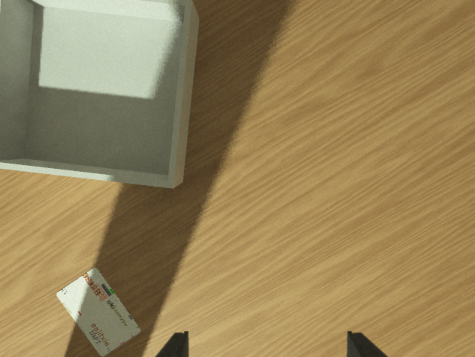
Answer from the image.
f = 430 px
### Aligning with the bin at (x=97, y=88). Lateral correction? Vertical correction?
Left by 15.8 cm, then up by 12.9 cm

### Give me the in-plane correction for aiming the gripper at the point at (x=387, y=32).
Right by 13.7 cm, then up by 18.5 cm

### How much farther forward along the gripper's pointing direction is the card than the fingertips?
Around 28.6 cm

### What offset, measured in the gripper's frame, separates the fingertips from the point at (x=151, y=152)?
Left by 10.4 cm, then up by 6.4 cm, then forward by 28.4 cm

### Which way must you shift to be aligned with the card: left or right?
Left

